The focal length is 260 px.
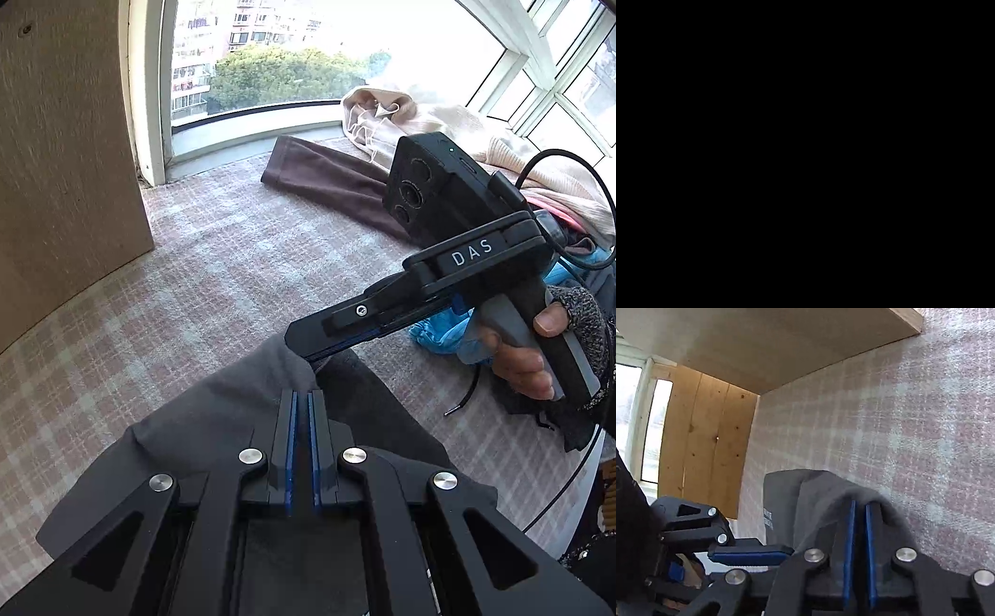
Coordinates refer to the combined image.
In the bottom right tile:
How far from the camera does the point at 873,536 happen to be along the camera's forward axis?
0.09 m

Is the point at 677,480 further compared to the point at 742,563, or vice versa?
the point at 677,480

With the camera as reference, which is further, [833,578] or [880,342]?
[880,342]

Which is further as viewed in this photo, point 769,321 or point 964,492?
point 769,321

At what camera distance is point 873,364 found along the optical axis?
21.1 centimetres

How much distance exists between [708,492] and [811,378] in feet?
1.74

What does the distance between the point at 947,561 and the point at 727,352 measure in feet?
1.24

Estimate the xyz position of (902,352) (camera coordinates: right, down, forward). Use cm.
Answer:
(7.4, -8.6, 17.6)

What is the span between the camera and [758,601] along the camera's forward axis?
0.07 meters

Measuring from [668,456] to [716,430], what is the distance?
0.561 feet

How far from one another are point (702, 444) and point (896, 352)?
638mm

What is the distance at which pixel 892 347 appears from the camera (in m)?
0.19

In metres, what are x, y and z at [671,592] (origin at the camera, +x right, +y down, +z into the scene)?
(-0.103, 0.094, 0.151)

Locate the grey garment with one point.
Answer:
[814,497]

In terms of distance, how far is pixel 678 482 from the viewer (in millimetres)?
699

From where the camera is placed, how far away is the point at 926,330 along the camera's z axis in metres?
0.15

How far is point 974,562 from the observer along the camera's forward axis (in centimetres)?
10.5

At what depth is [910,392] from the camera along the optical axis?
16.6 centimetres
